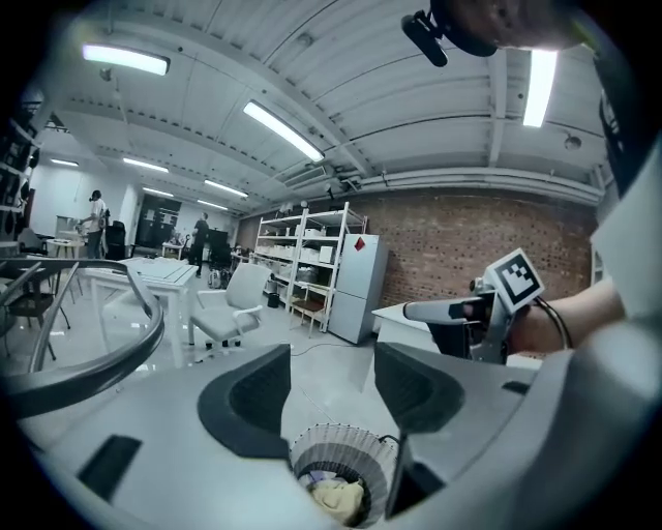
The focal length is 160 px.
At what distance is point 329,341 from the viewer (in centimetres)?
204.3

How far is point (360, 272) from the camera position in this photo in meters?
2.072

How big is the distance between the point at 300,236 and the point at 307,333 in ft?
5.747

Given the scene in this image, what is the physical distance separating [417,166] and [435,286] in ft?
6.516

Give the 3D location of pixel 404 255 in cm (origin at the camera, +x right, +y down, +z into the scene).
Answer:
(112.2, -16.9, 230.5)

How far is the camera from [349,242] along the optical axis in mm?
2235

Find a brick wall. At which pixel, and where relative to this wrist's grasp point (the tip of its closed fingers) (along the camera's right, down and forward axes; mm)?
(455,243), offset (1709, -365, 1734)

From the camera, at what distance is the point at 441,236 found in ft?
6.491

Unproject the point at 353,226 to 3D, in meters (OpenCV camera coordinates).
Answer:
(0.389, -0.776, 2.962)

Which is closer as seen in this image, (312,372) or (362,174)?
(312,372)

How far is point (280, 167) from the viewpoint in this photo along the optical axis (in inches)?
117.97

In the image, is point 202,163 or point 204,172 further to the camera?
point 204,172

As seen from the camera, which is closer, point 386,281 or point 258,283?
point 258,283

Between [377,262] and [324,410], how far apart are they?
1727mm

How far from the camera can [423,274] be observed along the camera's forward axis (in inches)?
82.53

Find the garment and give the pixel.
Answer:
(338,500)

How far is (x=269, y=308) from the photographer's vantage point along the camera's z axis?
2801 mm

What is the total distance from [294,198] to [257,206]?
5.201ft

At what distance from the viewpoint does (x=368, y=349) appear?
6.465 feet

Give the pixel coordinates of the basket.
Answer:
[334, 453]
